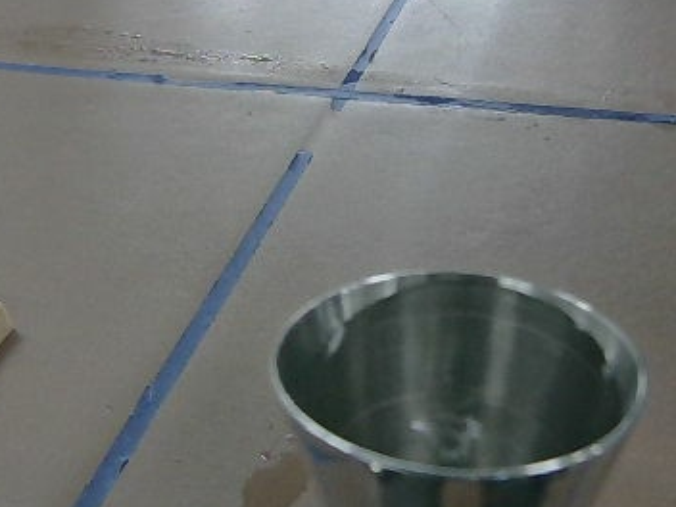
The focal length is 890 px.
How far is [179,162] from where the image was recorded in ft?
1.75

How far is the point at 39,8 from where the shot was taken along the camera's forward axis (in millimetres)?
736

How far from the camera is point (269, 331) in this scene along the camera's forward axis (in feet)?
1.36

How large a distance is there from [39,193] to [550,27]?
36.3 centimetres

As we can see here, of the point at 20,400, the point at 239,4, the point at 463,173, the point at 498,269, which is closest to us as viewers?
the point at 20,400

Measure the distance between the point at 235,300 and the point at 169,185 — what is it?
11.3 cm

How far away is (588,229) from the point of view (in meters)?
0.45

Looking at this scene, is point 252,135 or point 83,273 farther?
point 252,135

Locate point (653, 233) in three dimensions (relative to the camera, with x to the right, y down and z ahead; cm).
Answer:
(15.7, -1.0, 43.9)

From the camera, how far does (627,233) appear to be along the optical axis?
0.44m

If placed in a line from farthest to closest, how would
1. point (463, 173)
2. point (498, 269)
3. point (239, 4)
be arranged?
point (239, 4)
point (463, 173)
point (498, 269)

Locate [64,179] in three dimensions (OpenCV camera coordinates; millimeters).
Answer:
(-161, -44, 532)

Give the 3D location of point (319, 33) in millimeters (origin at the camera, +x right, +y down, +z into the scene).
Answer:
(-14, -163, 652)

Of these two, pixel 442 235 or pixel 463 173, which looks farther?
pixel 463 173

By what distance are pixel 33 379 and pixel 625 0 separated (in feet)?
1.60

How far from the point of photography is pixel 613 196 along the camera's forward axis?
1.527 ft

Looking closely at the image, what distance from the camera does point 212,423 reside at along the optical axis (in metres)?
0.38

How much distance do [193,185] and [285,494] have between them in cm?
22.0

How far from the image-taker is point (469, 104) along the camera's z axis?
21.86 inches

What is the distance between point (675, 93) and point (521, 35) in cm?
12.5

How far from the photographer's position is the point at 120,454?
369 millimetres

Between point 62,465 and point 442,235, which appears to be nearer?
point 62,465
